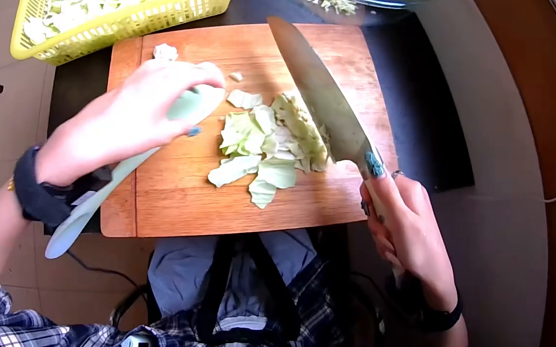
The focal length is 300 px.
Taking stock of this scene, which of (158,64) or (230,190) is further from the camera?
(230,190)

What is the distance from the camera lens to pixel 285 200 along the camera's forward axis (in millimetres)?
311

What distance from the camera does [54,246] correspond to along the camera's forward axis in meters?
0.245

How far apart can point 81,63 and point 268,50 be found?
276mm

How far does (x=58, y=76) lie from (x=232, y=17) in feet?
0.907

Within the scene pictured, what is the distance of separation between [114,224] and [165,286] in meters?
0.305

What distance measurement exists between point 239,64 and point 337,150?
15.8 cm

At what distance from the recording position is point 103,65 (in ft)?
1.175

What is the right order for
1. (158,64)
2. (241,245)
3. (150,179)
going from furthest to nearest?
(241,245), (150,179), (158,64)

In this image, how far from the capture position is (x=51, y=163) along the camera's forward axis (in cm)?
15.0

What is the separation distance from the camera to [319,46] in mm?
363

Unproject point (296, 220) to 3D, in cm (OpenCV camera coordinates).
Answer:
(2.0, 4.9, 30.7)

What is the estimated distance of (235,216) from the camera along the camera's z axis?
300mm

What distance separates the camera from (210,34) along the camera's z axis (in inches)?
13.74

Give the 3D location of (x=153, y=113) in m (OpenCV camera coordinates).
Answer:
(-0.086, -0.042, 0.192)

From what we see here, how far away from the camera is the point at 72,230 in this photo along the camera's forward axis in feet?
0.851

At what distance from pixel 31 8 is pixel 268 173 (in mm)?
442

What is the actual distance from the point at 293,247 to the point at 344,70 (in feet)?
1.182

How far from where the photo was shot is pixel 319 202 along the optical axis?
31.5 cm

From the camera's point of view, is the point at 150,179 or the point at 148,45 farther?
the point at 148,45

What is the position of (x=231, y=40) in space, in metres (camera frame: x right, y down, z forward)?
(-0.055, -0.171, 0.351)

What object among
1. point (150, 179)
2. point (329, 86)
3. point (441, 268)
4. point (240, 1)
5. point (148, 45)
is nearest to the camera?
point (441, 268)
